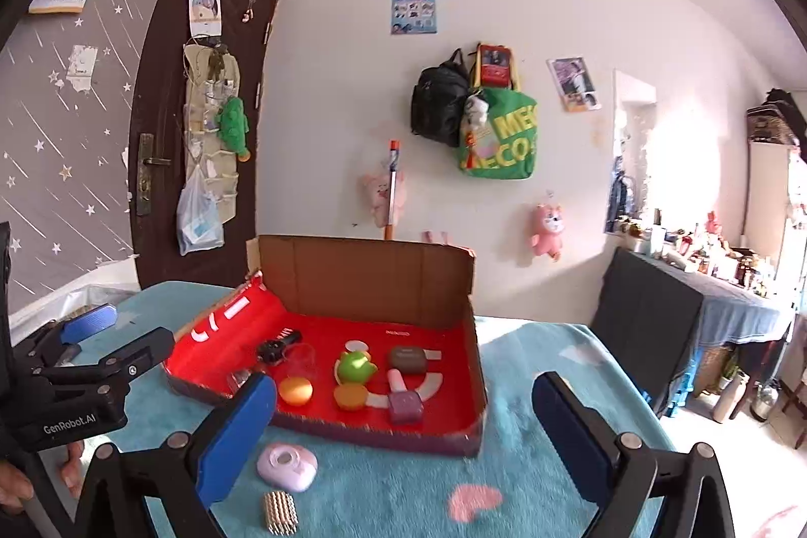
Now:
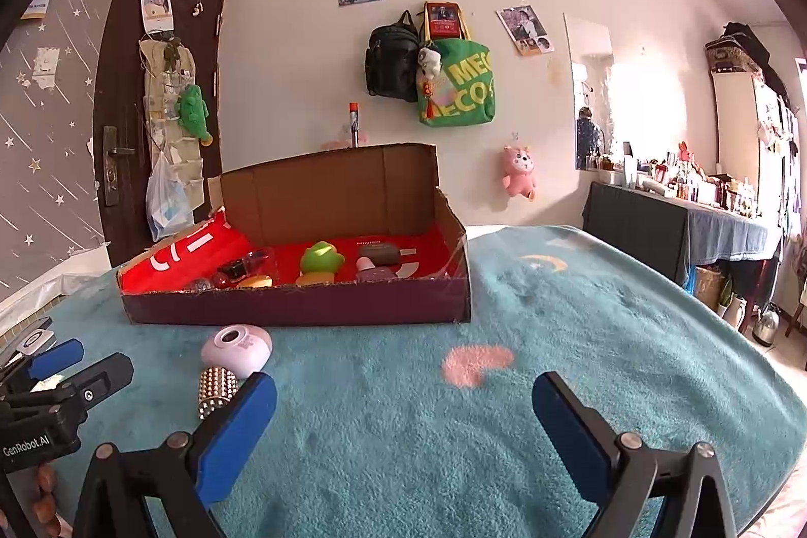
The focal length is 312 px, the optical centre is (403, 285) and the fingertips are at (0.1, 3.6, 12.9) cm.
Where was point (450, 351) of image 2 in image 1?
[456, 488]
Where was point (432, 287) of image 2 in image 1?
[453, 443]
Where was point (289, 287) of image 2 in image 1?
[334, 418]
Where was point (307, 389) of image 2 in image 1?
[346, 508]
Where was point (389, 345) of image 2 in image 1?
[410, 475]
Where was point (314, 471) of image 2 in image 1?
out of view
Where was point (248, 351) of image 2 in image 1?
[301, 477]
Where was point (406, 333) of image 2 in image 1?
[425, 464]
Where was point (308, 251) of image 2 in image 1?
[345, 358]
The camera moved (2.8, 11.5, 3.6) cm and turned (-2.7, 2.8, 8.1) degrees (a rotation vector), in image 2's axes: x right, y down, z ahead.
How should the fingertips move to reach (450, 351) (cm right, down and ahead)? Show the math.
Match in image 1: (456, 488)
Lens distortion: too large to triangulate
Depth ≈ 20.3 cm
Right of the camera = (x − centre x) × depth / focal length = (450 − 403) × 20.3 / 312 = 3.1 cm
Down from the camera = (y − centre y) × depth / focal length = (351 − 285) × 20.3 / 312 = 4.3 cm
From the fingertips = (right, down, depth) − fingertips = (3.1, 4.3, 20.3) − (0.1, 3.6, 12.9) = (3.0, 0.7, 7.4) cm
Would closing now pinch that exact spot? no
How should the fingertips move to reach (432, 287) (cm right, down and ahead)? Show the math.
Match in image 1: (453, 443)
Lens distortion: too large to triangulate
Depth ≈ 21.6 cm
Right of the camera = (x − centre x) × depth / focal length = (432 − 403) × 21.6 / 312 = 2.0 cm
Down from the camera = (y − centre y) × depth / focal length = (287 − 285) × 21.6 / 312 = 0.1 cm
From the fingertips = (right, down, depth) − fingertips = (2.0, 0.1, 21.6) − (0.1, 3.6, 12.9) = (1.9, -3.5, 8.7) cm
Would closing now pinch that exact spot? no
